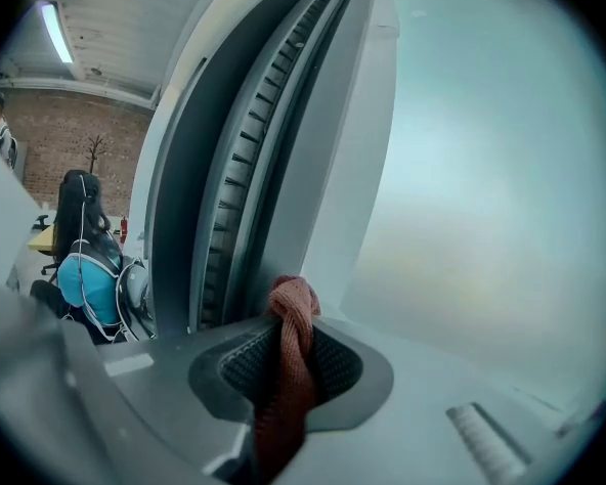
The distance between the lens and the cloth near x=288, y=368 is 84 millimeters.
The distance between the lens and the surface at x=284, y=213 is 108 millimeters.
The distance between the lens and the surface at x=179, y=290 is 98 millimeters.
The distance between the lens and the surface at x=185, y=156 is 76 millimeters.
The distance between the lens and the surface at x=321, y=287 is 135 millimeters.
